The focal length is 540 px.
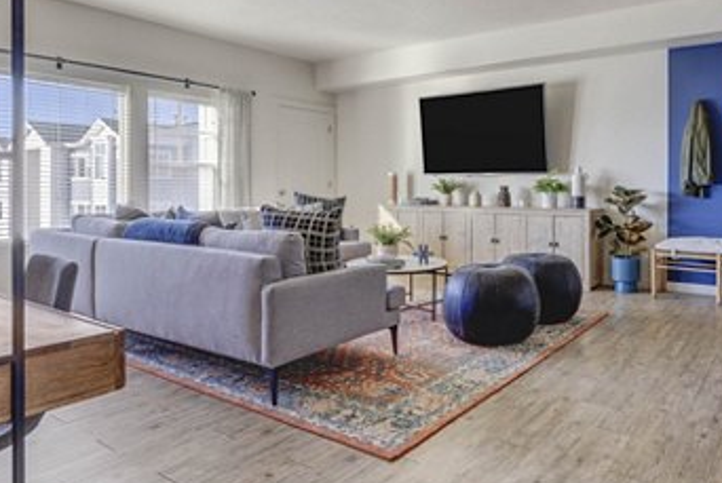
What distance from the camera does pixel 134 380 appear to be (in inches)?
126

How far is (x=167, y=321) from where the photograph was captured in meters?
3.23

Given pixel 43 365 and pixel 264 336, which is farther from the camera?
pixel 264 336

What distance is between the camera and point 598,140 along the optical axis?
5231mm

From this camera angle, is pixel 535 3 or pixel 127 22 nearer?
pixel 535 3

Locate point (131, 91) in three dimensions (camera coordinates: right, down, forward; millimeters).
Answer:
(-2167, -1477, 5502)

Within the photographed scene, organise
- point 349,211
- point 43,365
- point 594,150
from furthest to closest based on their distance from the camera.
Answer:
point 349,211 > point 594,150 > point 43,365

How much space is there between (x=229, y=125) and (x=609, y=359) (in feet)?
15.3

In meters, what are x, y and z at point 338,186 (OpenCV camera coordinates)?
(-0.26, -0.78, 7.57)

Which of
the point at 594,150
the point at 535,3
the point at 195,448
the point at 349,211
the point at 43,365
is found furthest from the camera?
the point at 349,211

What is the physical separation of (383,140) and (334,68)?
110 cm

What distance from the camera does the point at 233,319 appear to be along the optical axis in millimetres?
2816

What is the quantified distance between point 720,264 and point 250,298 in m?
3.88

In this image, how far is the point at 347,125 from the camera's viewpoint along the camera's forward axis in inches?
291

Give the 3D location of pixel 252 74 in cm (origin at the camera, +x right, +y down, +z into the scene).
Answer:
(-123, -198, 645)

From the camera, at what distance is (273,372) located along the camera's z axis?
2.71 m

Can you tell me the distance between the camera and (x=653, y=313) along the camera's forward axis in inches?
163

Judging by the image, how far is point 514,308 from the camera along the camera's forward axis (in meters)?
3.39

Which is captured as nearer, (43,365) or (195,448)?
(43,365)

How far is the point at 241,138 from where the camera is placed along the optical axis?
20.5ft

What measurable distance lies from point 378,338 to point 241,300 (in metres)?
1.26

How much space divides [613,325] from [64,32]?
5.17m

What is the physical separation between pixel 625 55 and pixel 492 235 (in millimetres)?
2267
